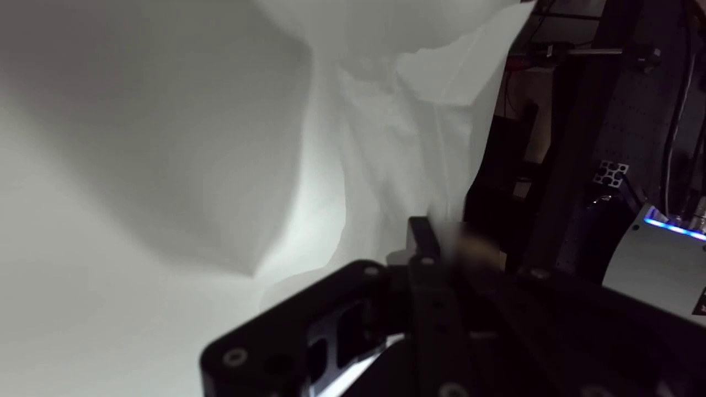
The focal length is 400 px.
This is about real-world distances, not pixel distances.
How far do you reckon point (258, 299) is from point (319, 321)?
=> 252 mm.
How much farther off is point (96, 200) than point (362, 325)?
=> 120 mm.
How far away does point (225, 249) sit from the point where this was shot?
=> 304 mm.
